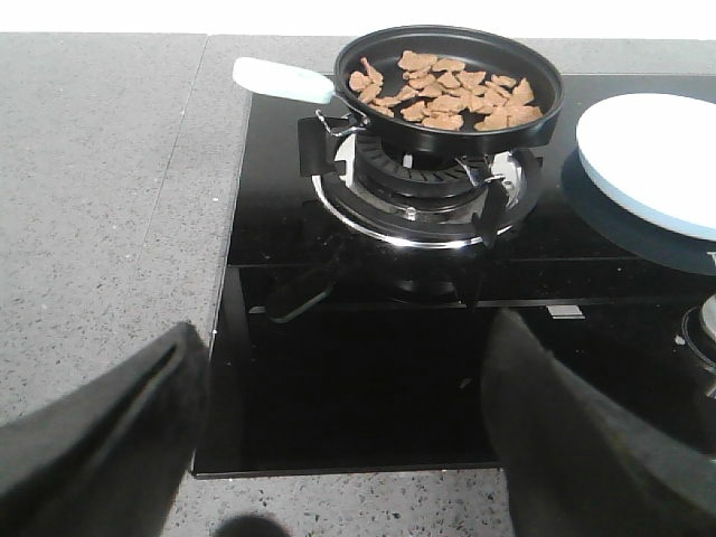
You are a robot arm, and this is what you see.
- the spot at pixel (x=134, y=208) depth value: 16.4 inches
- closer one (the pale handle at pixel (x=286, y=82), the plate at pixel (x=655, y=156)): The pale handle
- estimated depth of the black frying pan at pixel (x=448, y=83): 16.3 inches
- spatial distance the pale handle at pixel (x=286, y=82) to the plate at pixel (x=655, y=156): 13.3 inches
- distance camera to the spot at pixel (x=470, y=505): 10.6 inches
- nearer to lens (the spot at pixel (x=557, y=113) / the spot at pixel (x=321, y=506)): The spot at pixel (x=321, y=506)
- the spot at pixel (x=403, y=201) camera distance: 15.8 inches
